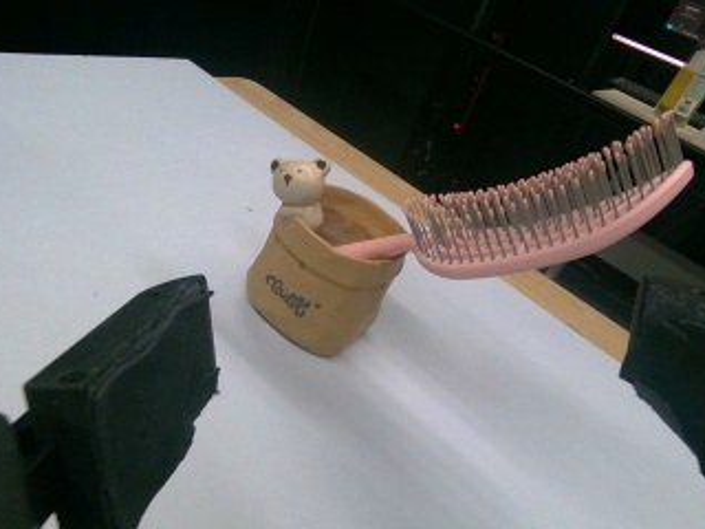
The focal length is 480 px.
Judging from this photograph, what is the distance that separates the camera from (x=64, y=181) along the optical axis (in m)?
0.35

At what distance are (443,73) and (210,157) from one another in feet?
5.29

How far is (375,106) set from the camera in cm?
150.0

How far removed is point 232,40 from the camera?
141.8 centimetres

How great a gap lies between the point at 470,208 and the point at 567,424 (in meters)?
0.19

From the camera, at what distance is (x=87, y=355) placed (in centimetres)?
6.6

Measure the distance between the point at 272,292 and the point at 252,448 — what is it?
0.09 metres

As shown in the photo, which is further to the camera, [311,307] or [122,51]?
[122,51]

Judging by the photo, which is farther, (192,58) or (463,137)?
(463,137)

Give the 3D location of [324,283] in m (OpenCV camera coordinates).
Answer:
(-0.014, 0.010, 0.259)

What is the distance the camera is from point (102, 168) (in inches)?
14.82

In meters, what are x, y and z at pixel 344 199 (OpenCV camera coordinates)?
(-0.004, -0.041, 0.303)

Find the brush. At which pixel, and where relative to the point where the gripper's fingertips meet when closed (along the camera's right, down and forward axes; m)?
(547,217), offset (0.065, -0.026, 0.081)

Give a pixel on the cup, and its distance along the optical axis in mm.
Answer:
(322, 289), 262 mm

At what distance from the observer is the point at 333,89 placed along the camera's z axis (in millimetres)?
1415

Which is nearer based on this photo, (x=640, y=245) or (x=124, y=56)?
(x=124, y=56)

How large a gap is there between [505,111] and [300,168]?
5.685 ft

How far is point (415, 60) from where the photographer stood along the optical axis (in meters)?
1.45

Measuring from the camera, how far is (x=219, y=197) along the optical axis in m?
0.40
